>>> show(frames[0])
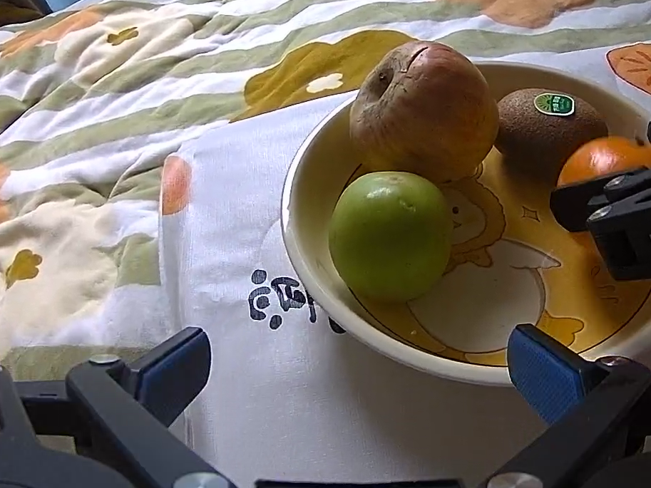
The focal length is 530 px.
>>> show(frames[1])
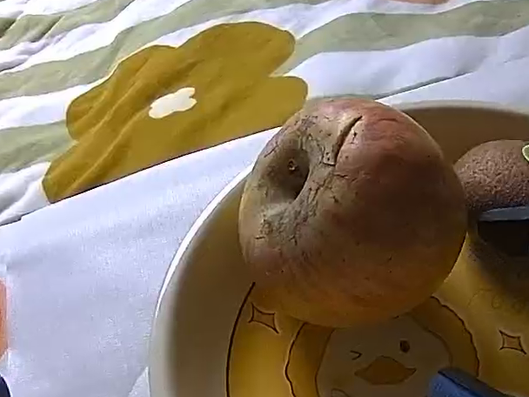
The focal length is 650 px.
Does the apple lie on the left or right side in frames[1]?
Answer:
right
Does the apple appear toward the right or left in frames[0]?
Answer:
right
